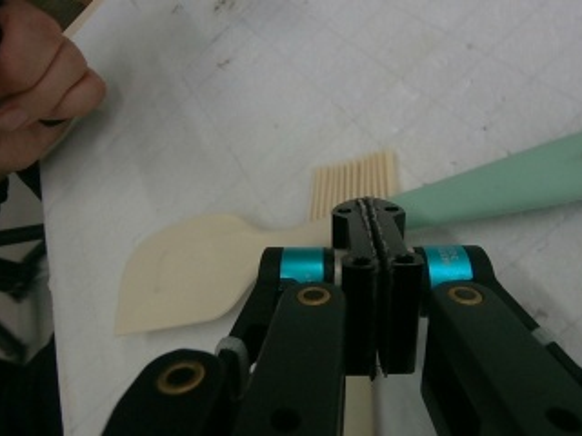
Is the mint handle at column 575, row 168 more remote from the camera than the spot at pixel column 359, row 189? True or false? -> false
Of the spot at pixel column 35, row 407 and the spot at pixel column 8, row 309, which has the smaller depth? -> the spot at pixel column 35, row 407
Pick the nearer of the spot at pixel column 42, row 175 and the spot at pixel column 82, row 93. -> the spot at pixel column 82, row 93
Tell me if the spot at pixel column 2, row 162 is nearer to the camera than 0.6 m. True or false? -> true
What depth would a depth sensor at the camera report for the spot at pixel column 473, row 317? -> 0.059 m
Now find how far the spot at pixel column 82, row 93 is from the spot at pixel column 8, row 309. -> 1.499 m
